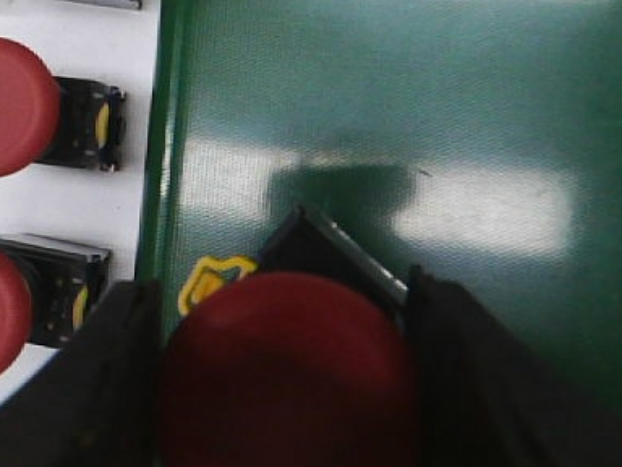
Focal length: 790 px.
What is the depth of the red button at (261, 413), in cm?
11.0
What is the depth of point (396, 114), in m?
0.208
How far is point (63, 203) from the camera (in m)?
0.288
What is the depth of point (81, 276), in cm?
25.0
